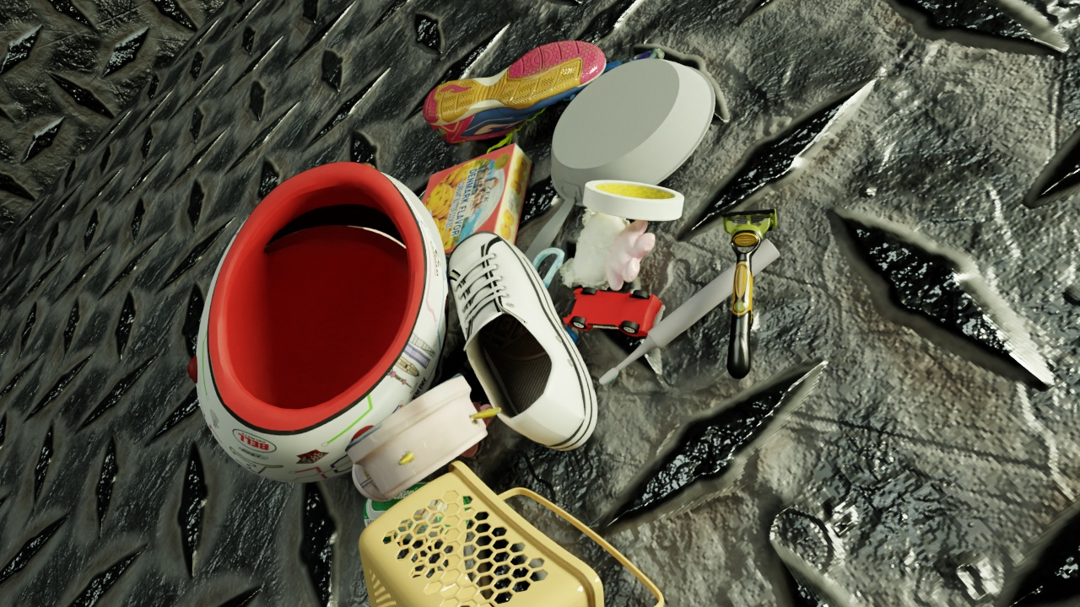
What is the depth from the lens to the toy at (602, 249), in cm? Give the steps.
Opposite edges: (563, 283), (647, 222)
Physical span parallel to the image plane ≈ 10.0 cm
Span in pixels = √((647 − 563)² + (283 − 222)²) = 104 px
Focal length ≈ 770 px
Depth = focal length × physical span / span in pixels = 770 × 10.0 / 104 = 74.0 cm
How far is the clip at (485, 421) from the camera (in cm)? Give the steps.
Opposite edges: (485, 403), (471, 457)
Physical span parallel to the image plane ≈ 5.4 cm
Span in pixels = √((485 − 471)² + (457 − 403)²) = 56 px
Depth = focal length × physical span / span in pixels = 770 × 5.4 / 56 = 74.2 cm
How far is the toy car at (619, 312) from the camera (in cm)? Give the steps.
Opposite edges: (572, 307), (657, 318)
Physical span parallel to the image plane ≈ 7.9 cm
Span in pixels = √((657 − 572)² + (318 − 307)²) = 86 px
Depth = focal length × physical span / span in pixels = 770 × 7.9 / 86 = 70.7 cm
